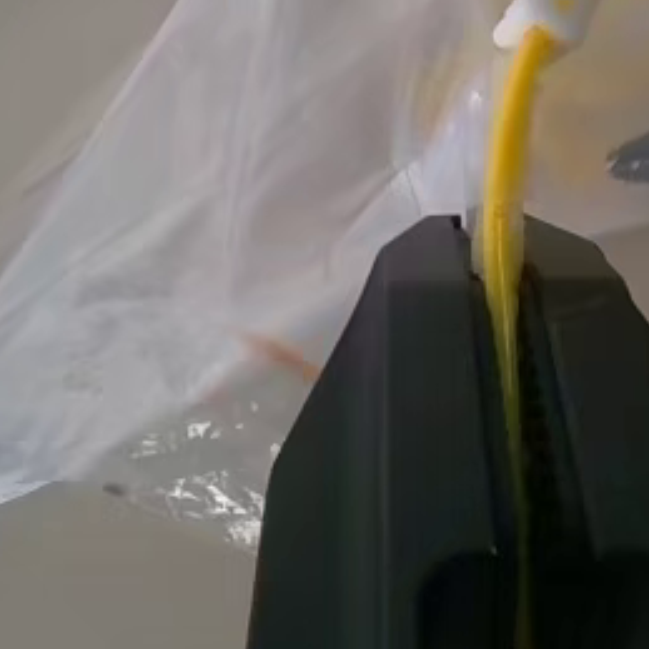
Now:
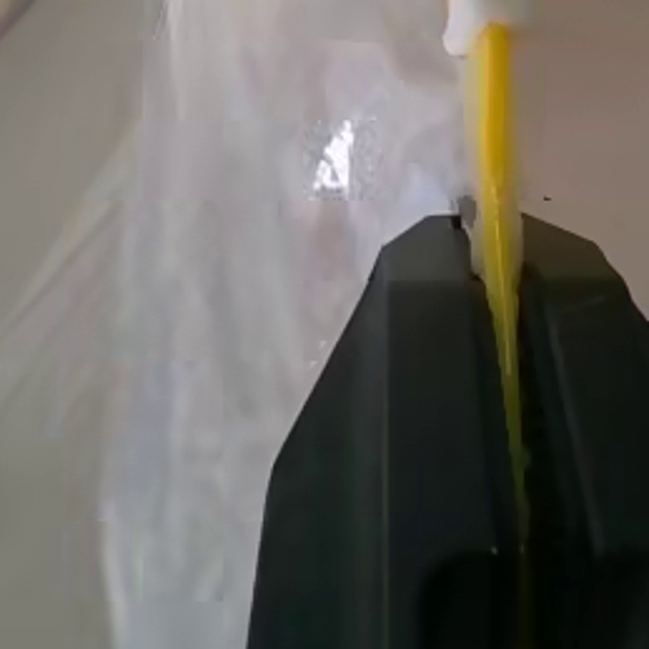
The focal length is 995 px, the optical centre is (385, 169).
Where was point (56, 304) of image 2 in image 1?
[37, 209]
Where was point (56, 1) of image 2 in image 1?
out of view
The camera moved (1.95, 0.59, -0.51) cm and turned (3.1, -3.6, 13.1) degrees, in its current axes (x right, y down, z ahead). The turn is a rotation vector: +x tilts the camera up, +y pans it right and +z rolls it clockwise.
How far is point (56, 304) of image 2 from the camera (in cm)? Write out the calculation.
Match in image 1: (37, 209)
Lens distortion: small
Without the rotation = (37, 209) rotated by (-3.1, 3.6, -13.1) degrees = (127, 331)
Disparity in x = 127 - 56 = 71 px
Pixels from centre = 127 - 385 = -258 px
Depth = (focal length * move right - pixels from centre * move ahead) / disparity = (995 * 1.95 - (-258) * (-0.51)) / 71 = (1940.25 - 131.58) / 71 = 1808.67 / 71 = 25.5 cm
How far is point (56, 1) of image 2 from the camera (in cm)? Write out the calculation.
Match in image 1: out of view, so can't triangulate
Depth by eye ≈ 42.4 cm
